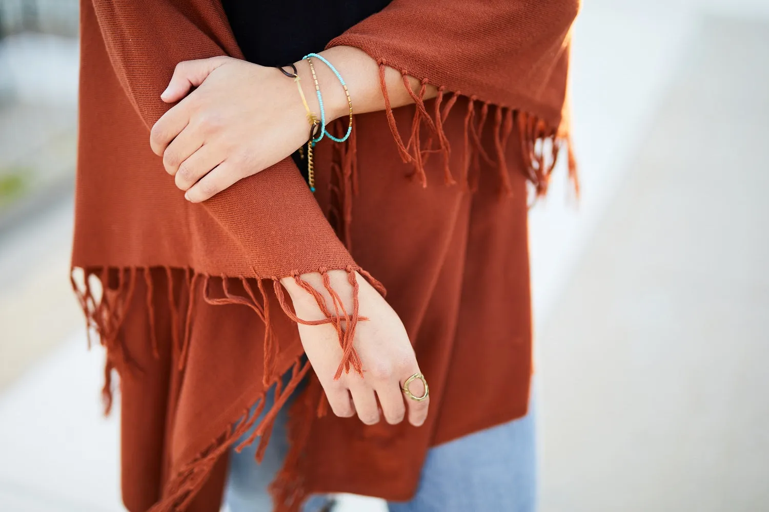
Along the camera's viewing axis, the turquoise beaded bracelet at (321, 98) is 0.82 m out.
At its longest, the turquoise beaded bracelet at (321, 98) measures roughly 0.08 m.
